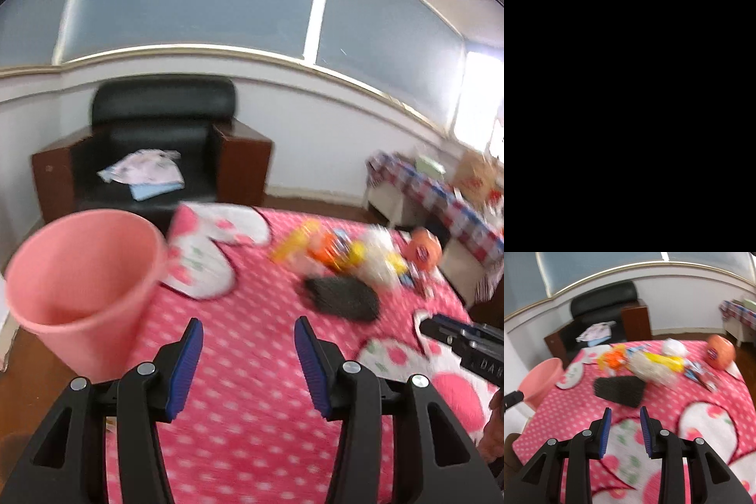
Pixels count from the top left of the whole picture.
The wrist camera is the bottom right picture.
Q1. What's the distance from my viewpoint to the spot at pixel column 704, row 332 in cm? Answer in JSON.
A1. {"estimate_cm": 137.6}

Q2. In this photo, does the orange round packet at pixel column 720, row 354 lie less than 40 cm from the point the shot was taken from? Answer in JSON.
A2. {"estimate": true}

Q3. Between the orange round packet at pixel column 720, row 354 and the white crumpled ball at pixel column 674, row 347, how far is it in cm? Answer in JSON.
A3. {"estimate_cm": 10.9}

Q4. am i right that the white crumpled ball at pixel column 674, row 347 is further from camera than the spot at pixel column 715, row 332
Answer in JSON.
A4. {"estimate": false}

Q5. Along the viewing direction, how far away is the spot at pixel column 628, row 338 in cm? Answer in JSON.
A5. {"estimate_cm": 81.3}

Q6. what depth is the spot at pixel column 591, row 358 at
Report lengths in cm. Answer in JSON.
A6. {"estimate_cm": 37.7}

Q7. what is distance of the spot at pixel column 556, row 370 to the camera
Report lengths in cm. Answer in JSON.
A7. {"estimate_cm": 32.0}

